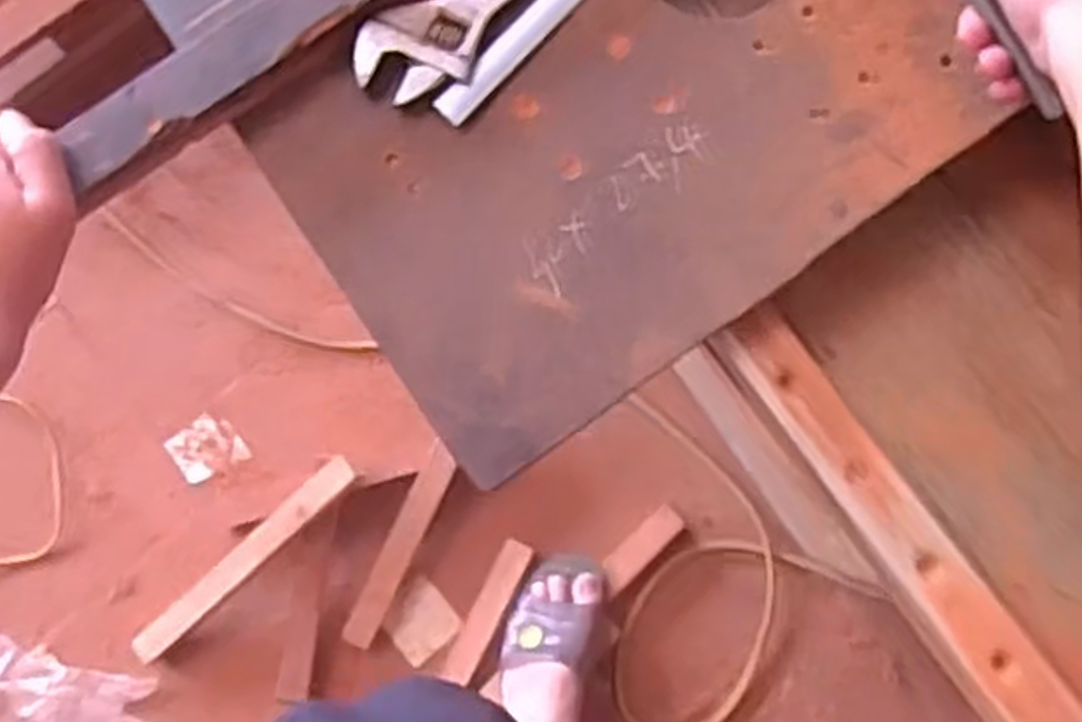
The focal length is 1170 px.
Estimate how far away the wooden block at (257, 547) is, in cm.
126.4
